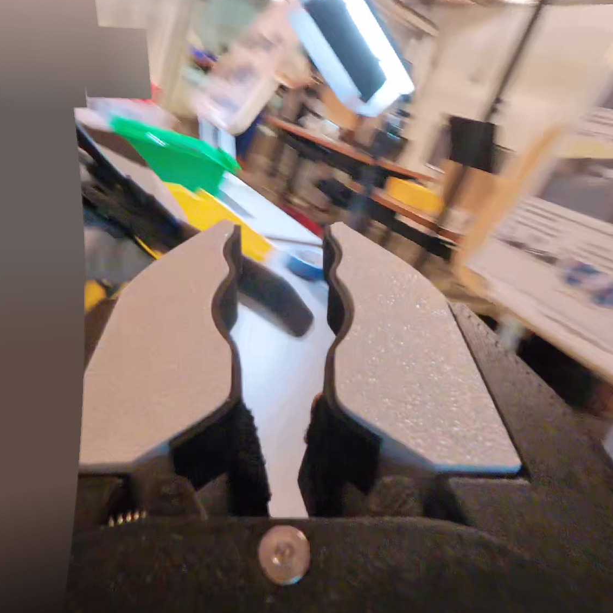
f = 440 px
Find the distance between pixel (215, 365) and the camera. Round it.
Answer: approx. 3 inches
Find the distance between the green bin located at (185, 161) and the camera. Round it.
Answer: approx. 34 inches
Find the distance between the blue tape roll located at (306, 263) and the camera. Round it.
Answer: approx. 31 inches
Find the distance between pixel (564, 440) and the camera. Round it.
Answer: approx. 3 inches
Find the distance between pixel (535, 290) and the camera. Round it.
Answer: approx. 19 inches
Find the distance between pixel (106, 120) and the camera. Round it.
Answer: approx. 34 inches
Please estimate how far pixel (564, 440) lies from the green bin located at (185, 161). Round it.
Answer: approx. 36 inches
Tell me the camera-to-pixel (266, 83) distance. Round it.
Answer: approx. 43 inches
